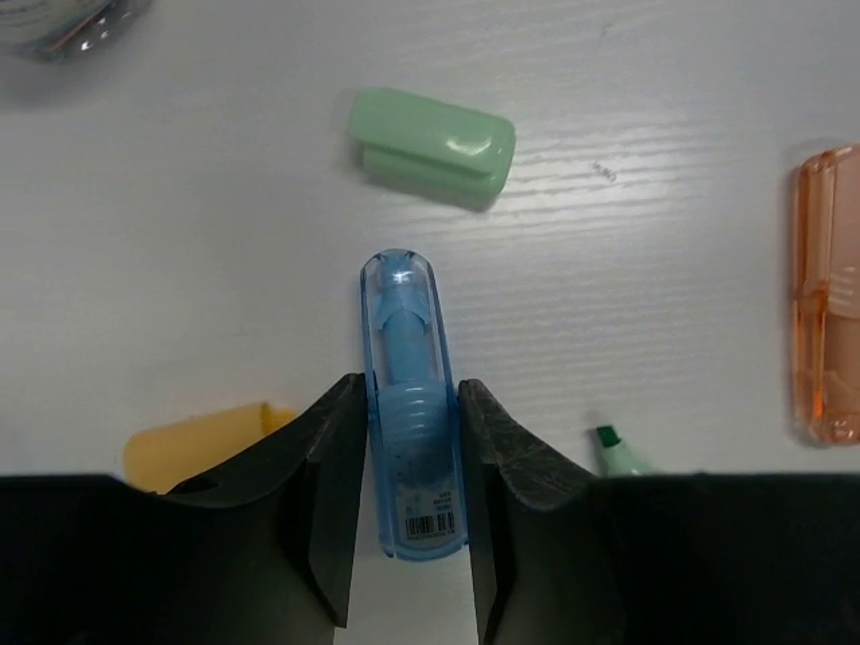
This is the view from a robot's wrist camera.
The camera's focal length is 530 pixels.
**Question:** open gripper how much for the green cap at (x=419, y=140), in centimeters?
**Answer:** approx. 2.2 centimeters

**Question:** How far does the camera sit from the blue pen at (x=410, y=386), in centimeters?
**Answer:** approx. 13.2 centimeters

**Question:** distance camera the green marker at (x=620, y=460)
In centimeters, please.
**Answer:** approx. 14.9 centimeters

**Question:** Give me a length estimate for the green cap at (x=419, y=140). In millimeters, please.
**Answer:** approx. 45 millimeters

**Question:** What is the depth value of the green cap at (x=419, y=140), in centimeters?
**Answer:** approx. 14.0 centimeters

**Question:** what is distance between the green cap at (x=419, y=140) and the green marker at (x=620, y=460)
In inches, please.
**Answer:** approx. 4.1 inches

